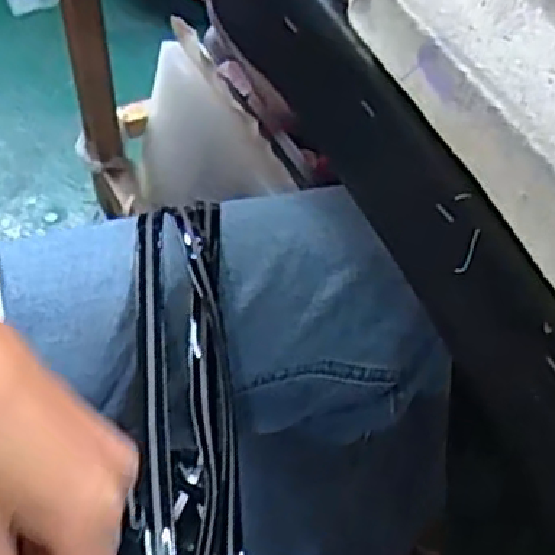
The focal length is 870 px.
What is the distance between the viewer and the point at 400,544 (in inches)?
24.70

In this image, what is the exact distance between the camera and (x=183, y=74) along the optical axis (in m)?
1.034

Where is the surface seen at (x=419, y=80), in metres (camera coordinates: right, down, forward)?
(0.052, -0.072, 0.320)

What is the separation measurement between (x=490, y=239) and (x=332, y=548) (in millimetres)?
384

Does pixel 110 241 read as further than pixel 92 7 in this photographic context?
No

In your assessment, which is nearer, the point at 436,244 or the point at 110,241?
the point at 436,244

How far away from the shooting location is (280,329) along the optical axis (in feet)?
1.436

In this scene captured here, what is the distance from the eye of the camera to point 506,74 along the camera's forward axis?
0.310 meters

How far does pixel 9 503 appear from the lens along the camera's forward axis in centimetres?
27.8

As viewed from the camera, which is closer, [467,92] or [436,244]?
[467,92]

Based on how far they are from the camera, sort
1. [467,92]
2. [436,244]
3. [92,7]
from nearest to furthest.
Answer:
1. [467,92]
2. [436,244]
3. [92,7]

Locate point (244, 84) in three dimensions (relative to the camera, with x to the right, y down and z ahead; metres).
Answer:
(-0.035, -0.209, 0.964)

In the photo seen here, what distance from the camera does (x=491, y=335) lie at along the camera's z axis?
1.042 ft

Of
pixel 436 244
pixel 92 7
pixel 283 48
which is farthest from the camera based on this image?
pixel 92 7

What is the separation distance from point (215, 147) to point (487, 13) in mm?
703

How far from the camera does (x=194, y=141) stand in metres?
1.040

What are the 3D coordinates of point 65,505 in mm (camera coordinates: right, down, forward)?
(-66, 72, 280)

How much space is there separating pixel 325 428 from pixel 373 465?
0.099m

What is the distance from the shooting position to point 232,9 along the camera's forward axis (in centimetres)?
44.3

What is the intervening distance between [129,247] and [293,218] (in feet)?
0.276

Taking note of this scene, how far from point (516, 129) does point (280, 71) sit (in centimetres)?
16.0

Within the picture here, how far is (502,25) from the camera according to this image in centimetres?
32.7

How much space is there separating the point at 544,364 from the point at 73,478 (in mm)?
160
